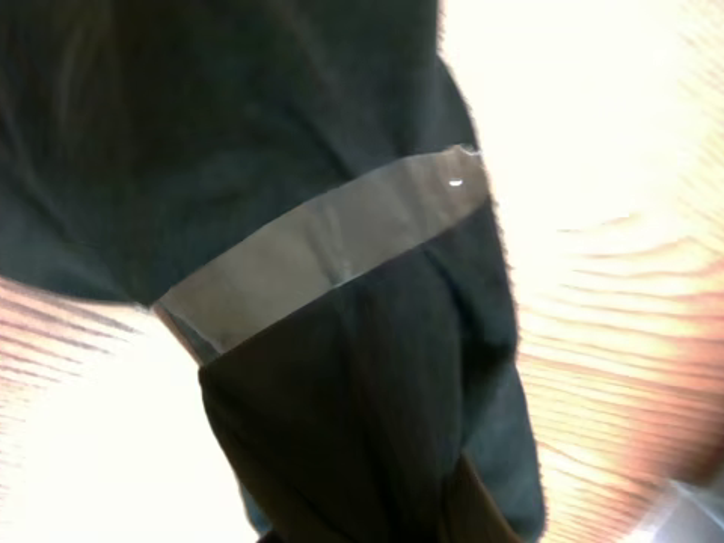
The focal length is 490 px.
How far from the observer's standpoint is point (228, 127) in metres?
0.176

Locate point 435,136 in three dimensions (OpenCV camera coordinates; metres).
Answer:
(0.028, -0.052, 0.187)

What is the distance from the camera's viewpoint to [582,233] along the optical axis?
0.210 m

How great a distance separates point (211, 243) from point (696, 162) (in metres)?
0.209

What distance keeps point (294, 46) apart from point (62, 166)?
0.088m

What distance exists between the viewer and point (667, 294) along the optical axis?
23.0cm

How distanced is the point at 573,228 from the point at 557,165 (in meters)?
0.030

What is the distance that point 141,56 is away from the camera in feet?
0.535

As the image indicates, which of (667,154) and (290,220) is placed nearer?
(290,220)

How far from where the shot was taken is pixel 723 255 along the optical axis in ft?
0.747

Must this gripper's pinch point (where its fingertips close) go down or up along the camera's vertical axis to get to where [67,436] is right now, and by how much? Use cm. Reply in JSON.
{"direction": "down", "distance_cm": 3.3}

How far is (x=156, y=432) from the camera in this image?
20.8cm

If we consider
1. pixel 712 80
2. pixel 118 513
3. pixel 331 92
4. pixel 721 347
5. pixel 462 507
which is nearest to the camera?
pixel 462 507

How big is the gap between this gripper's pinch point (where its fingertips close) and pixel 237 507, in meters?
0.165

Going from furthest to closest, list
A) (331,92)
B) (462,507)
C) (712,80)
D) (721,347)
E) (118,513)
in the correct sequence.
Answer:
1. (721,347)
2. (118,513)
3. (712,80)
4. (331,92)
5. (462,507)

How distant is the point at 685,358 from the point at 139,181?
0.269 metres

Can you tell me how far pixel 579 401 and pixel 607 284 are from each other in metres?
0.064

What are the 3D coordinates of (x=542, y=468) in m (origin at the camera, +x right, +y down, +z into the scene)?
(0.096, 0.105, 0.254)

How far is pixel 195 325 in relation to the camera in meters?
0.185

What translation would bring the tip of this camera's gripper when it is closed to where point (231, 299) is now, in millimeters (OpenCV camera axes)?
(-52, -24, 87)

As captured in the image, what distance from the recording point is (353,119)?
0.181 m

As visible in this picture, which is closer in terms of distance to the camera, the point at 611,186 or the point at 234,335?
the point at 234,335

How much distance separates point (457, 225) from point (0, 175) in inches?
6.31

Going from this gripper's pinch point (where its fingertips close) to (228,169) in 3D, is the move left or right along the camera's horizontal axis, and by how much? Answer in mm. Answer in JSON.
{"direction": "left", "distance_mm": 52}

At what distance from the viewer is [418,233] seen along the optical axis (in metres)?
0.190

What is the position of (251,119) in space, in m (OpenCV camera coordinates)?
(-0.039, -0.054, 0.176)

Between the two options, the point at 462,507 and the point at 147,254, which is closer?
the point at 462,507
